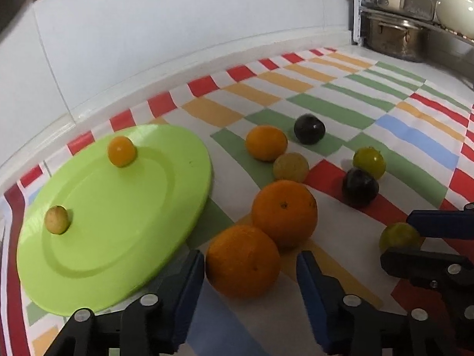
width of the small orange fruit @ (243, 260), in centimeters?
3.8 cm.
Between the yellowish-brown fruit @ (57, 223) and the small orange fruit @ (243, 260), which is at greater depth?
The yellowish-brown fruit.
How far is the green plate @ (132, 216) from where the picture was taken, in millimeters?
175 mm.
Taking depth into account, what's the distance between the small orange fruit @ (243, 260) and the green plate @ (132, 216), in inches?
4.5 in.
